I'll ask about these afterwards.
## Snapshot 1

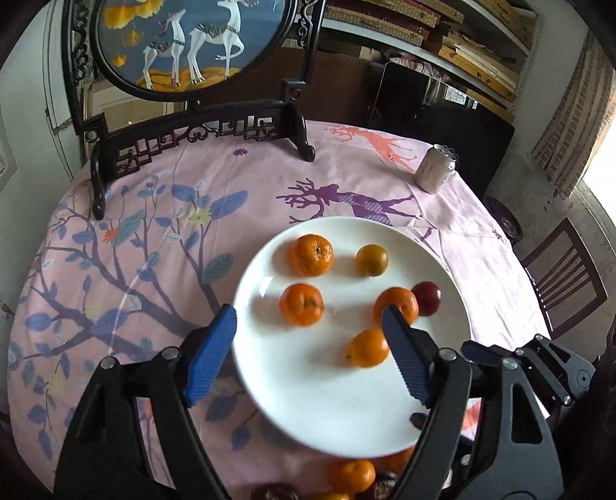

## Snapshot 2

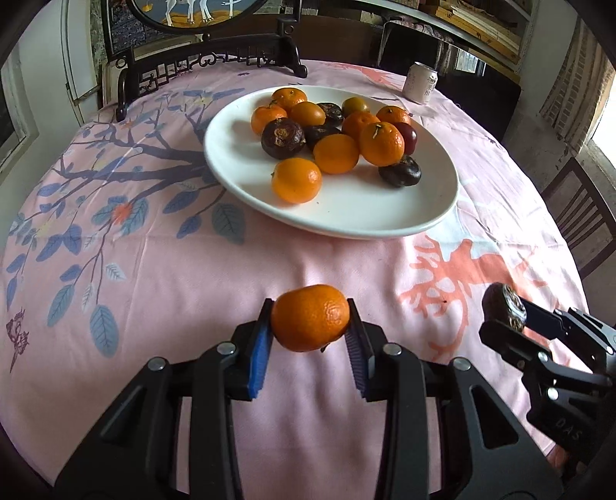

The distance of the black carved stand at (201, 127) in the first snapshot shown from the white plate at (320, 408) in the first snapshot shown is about 0.418m.
